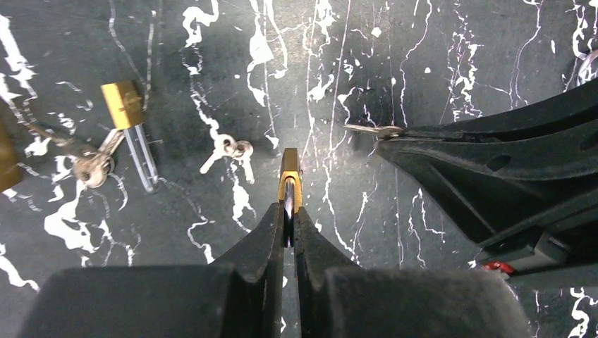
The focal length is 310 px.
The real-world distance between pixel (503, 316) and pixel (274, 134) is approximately 19.7 cm.
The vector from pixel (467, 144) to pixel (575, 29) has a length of 18.5 cm.
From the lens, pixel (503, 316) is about 3.0 cm away.
